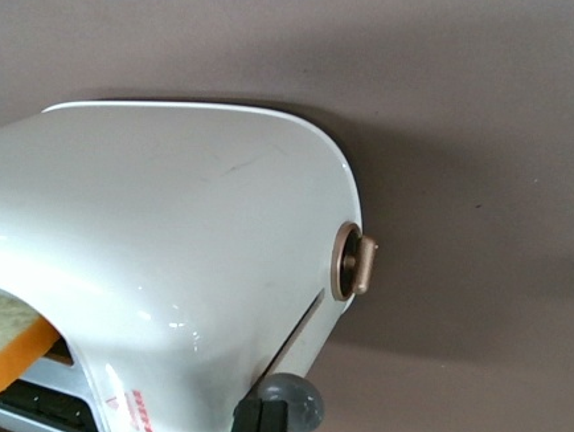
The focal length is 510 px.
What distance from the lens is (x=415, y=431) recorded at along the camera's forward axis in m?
0.34

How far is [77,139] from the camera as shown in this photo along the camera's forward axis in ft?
0.78

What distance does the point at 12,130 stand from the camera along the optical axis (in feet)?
0.85

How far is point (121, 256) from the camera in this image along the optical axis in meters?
0.16

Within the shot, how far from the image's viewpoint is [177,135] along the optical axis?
0.764ft

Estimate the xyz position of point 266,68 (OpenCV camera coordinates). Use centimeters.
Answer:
(-1.1, -7.8, 27.3)

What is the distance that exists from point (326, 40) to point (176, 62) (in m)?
0.09

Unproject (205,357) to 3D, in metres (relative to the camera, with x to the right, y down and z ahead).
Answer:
(-0.026, 0.044, 0.159)

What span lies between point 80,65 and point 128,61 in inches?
1.53

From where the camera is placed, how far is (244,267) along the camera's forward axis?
0.18 m

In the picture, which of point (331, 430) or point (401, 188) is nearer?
point (401, 188)

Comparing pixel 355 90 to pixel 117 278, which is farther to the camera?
pixel 355 90

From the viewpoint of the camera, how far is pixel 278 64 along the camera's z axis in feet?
0.88

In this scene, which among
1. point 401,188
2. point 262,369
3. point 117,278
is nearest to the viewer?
point 117,278

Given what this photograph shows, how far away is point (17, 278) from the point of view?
0.539 feet

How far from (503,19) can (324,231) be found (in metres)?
0.12

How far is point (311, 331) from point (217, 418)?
6.9 cm
